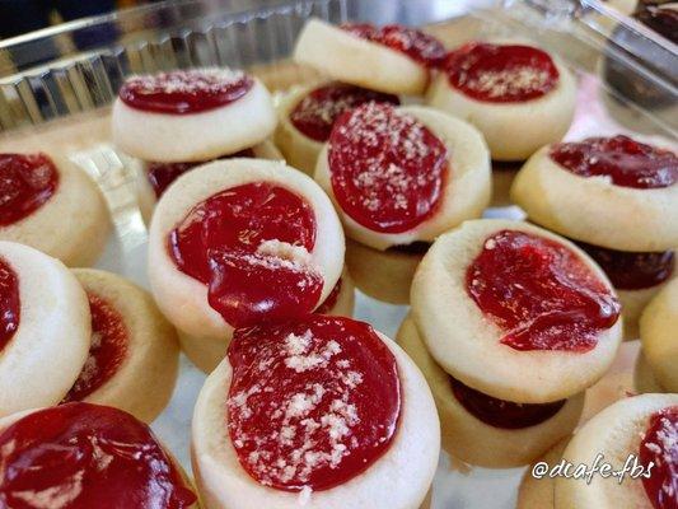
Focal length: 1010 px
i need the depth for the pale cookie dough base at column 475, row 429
Roughly 8.6 inches from the viewpoint.
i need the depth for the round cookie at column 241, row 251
Roughly 8.2 inches from the viewpoint.
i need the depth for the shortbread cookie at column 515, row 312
Roughly 8.2 inches from the viewpoint.
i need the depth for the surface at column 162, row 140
Roughly 9.4 inches from the viewpoint.
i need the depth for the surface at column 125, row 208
Roughly 11.3 inches from the viewpoint.
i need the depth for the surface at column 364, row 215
Roughly 9.1 inches from the viewpoint.
